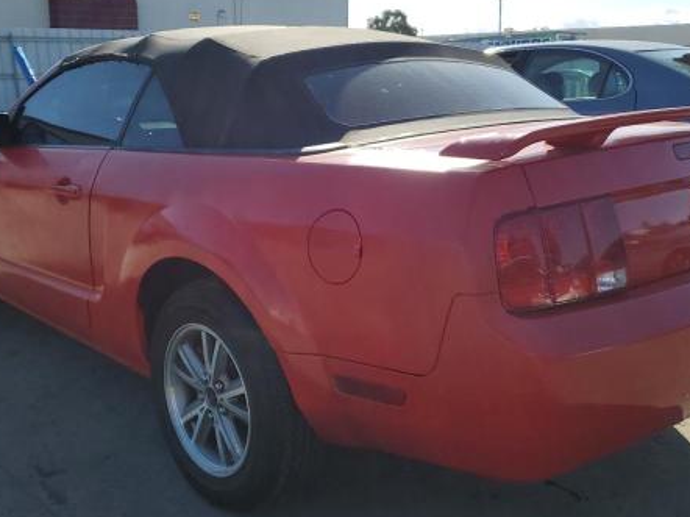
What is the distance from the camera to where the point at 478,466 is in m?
2.04

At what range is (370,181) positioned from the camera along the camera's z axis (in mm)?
2087

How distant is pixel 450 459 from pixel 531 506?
0.75 meters

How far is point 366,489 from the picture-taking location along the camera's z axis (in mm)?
2772

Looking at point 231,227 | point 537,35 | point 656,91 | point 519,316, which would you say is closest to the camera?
point 519,316

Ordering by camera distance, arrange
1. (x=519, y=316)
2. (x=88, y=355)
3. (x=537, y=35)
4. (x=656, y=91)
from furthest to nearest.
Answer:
1. (x=537, y=35)
2. (x=656, y=91)
3. (x=88, y=355)
4. (x=519, y=316)

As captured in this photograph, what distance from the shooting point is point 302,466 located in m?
2.48

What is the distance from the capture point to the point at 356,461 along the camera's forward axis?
2976 millimetres

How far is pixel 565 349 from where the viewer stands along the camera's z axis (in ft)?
6.18

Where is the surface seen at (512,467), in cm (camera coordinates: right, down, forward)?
(43, 53, 200)

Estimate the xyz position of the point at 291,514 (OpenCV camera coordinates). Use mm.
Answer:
(-181, 859, 2612)

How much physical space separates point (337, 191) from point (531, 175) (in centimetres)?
52

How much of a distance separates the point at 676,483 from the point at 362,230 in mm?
1586

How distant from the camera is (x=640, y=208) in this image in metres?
2.13

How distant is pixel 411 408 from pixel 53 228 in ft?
6.55

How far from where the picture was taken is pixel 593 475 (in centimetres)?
283

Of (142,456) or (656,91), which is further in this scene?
(656,91)

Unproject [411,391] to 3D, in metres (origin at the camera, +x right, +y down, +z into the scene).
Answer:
(0.17, 0.35, 2.03)

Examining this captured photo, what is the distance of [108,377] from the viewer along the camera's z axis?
3.79 metres

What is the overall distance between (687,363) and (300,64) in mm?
1582

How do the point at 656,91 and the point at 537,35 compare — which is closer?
the point at 656,91

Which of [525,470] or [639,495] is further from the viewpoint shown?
[639,495]

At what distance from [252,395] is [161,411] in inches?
24.4
